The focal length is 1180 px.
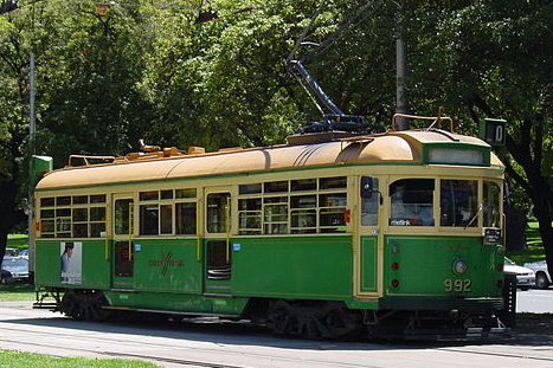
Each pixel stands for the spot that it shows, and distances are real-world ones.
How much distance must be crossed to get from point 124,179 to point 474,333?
27.4 feet

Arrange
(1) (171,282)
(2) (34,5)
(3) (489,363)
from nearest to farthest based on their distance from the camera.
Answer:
(3) (489,363), (1) (171,282), (2) (34,5)

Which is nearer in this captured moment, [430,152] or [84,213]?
[430,152]

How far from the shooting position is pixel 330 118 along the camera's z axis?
72.1 feet

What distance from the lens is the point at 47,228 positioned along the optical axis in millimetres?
26691

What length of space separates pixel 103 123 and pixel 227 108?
1026cm

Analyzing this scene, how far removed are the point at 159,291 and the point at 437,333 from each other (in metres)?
6.51

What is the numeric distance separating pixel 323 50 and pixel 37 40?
21211mm

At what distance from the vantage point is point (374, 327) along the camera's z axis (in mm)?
18950

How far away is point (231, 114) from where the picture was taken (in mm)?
33944

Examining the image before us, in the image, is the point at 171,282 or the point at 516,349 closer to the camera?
the point at 516,349

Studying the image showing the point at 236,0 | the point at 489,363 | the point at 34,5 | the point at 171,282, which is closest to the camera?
the point at 489,363

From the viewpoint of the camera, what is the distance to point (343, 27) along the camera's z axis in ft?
79.0

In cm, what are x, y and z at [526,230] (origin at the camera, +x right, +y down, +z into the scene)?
(1629, 301, 7639)

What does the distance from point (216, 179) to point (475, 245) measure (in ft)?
16.7

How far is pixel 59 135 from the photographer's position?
41844 mm

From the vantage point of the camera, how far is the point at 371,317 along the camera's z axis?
18.8 metres

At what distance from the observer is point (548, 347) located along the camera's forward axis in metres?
18.2

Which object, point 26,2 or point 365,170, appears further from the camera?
point 26,2

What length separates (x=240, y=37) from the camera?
3152 cm

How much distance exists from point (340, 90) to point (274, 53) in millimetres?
5966

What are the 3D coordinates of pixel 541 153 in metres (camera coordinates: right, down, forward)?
(6.20, -0.72, 27.38)

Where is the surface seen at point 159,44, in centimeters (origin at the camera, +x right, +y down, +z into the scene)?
(-420, -501, 4229)
